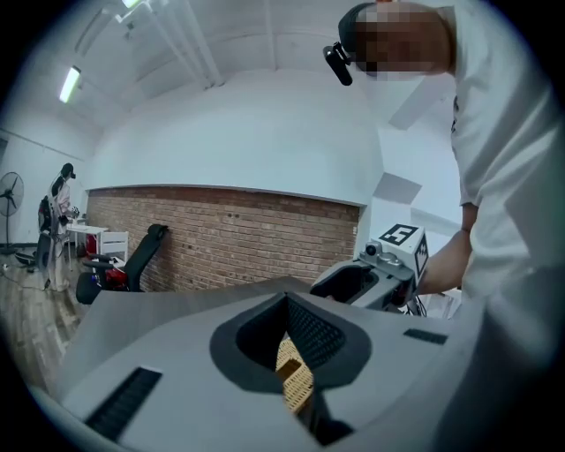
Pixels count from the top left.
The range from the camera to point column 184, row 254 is 113.3 cm.
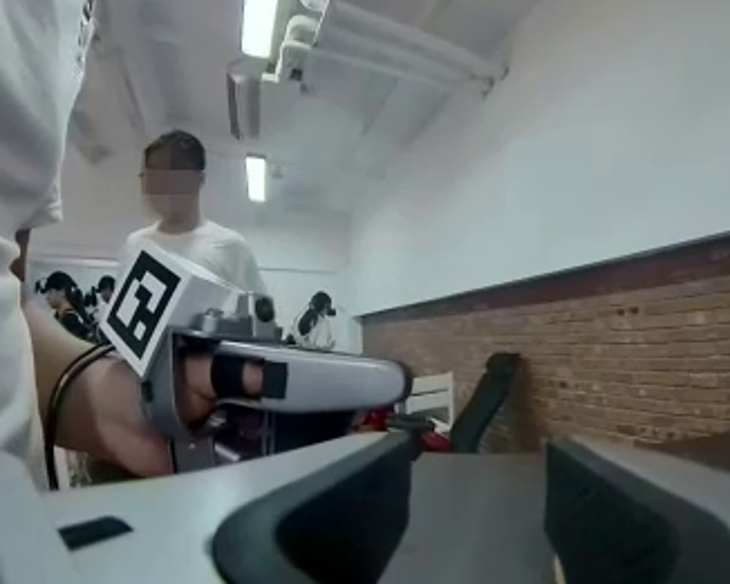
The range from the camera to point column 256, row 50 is 189.2 cm.
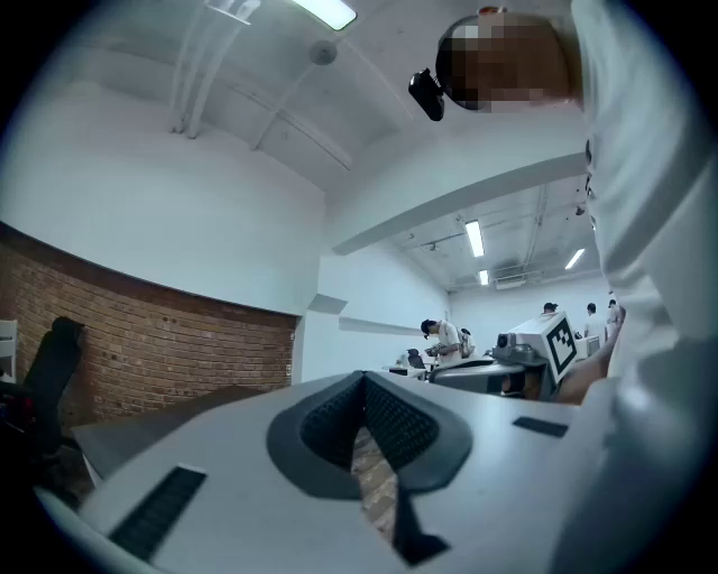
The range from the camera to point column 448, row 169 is 96.6 cm.
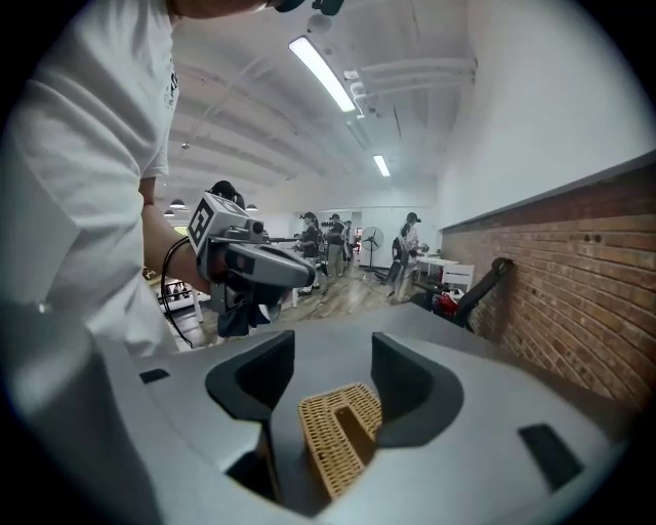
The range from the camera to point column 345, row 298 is 275.8 cm.
